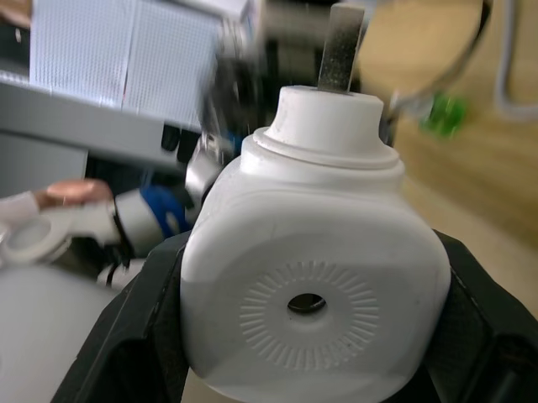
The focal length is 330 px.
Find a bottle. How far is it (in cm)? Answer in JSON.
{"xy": [316, 277], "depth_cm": 6.8}
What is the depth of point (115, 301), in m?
0.065
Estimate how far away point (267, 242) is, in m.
0.063
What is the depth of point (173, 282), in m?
0.070
